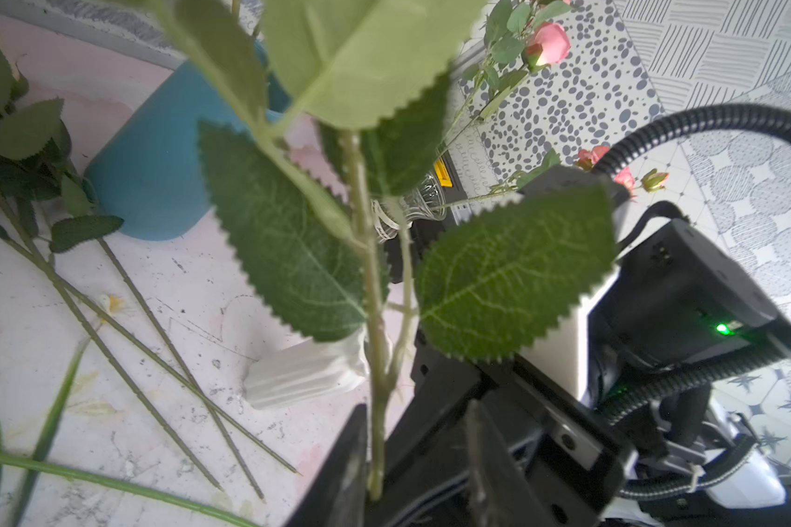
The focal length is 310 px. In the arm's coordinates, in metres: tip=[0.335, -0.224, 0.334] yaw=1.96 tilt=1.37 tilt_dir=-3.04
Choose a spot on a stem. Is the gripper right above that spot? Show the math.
Stem: at (376, 431)
Spot straight below the gripper: (72, 501)
Error right in the picture ≈ -0.004 m
Error up in the picture ≈ -0.002 m
Picture right, in the arm's axes = (cos(yaw), sin(yaw)) = (cos(1.96), sin(1.96)) = (-0.379, 0.925)
Picture up, in the arm's axes = (-sin(yaw), cos(yaw)) = (-0.925, -0.379)
Move = error right × picture right + error up × picture up = -0.004 × (-0.379, 0.925) + (-0.002) × (-0.925, -0.379) = (0.003, -0.003) m
New position = tip + move = (0.335, -0.224) + (0.003, -0.003) = (0.338, -0.227) m
Distance to move = √(0.003² + (-0.003)²) = 0.004 m
Lined up (within 0.02 m)? 0.004 < 0.02, so yes
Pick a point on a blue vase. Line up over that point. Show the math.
Blue vase: at (162, 165)
Spot straight below the gripper: (72, 501)
Error right in the picture ≈ -0.089 m, ignoring height (the point only appears right of the landing spot because of the viewpoint)
Error up in the picture ≈ 0.191 m
Picture right, in the arm's axes = (cos(yaw), sin(yaw)) = (cos(1.96), sin(1.96)) = (-0.379, 0.925)
Picture up, in the arm's axes = (-sin(yaw), cos(yaw)) = (-0.925, -0.379)
Move = error right × picture right + error up × picture up = -0.089 × (-0.379, 0.925) + 0.191 × (-0.925, -0.379) = (-0.143, -0.155) m
New position = tip + move = (0.335, -0.224) + (-0.143, -0.155) = (0.192, -0.379) m
Distance to move = √((-0.143)² + (-0.155)²) = 0.211 m
Lined up to begin with (within 0.02 m)? 0.211 ≥ 0.02, so no
